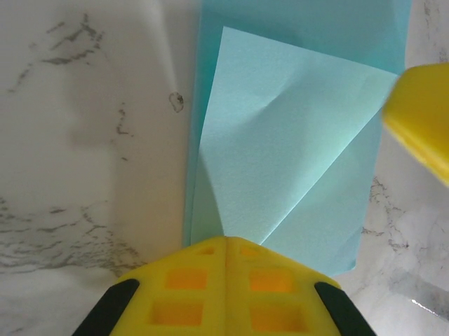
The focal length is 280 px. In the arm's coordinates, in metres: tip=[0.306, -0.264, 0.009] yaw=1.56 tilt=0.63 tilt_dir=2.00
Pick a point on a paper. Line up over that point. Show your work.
Paper: pixel (285, 122)
Where the gripper would land: (226, 252)
Error right in the image ~ 0.022 m
Error up in the image ~ 0.043 m
Image right, in the arm's axes = (cos(yaw), sin(yaw)) = (cos(1.56), sin(1.56)) = (0.011, 1.000)
Image up, in the arm's axes = (-sin(yaw), cos(yaw)) = (-1.000, 0.011)
Move = error right * image right + error up * image up = 0.022 * (0.011, 1.000) + 0.043 * (-1.000, 0.011) = (-0.043, 0.022) m
Target = tip + move = (0.306, -0.264) + (-0.043, 0.022) = (0.263, -0.242) m
Length of the move = sqrt((-0.043)**2 + 0.022**2) = 0.048 m
Lined up already (within 0.02 m)? 0.048 >= 0.02, so no
